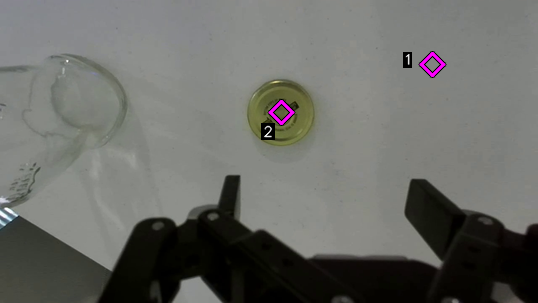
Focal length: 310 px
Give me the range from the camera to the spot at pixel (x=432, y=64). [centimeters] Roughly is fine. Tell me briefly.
Approximately 29 cm.
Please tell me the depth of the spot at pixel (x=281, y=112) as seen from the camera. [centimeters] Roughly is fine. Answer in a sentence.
The depth is 30 cm.
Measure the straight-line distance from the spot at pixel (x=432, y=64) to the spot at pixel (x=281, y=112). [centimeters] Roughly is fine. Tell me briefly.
Approximately 15 cm.
